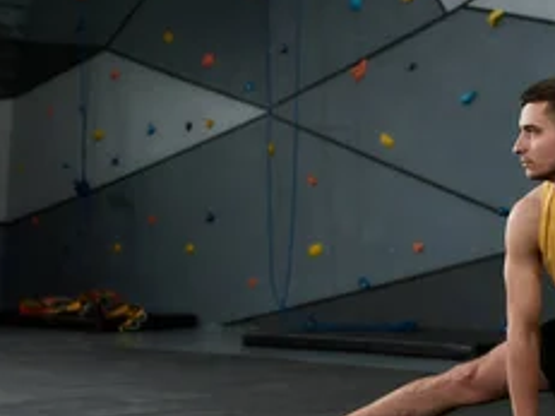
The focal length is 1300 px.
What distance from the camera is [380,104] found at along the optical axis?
8093 millimetres

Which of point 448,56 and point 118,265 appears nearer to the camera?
point 448,56

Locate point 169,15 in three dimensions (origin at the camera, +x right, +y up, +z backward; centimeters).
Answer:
(-79, 141, -961)

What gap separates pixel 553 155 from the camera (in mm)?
2822

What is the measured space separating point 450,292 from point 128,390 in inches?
111

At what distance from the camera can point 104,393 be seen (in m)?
5.23

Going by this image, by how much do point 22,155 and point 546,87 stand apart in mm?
8635

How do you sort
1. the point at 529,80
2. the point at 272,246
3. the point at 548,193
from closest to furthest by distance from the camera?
the point at 548,193 < the point at 529,80 < the point at 272,246

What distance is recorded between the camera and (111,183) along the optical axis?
10084mm

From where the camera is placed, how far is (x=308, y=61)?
8.57 metres

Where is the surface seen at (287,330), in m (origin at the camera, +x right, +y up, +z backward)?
(0.06, -0.75, -7.89)

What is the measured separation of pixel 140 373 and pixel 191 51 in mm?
3849

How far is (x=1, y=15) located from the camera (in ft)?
35.8

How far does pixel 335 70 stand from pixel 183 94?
4.92 feet

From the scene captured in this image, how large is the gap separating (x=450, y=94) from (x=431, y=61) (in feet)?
0.87

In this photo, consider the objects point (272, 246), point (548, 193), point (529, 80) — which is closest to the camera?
point (548, 193)

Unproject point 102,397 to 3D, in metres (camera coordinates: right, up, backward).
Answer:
(-0.68, -0.73, -5.05)

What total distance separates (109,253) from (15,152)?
1609mm

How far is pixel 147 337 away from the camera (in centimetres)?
840

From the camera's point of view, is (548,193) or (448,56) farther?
(448,56)

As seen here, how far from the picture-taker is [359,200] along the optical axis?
820cm

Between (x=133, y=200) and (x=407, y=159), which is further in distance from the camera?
(x=133, y=200)

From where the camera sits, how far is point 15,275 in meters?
11.0
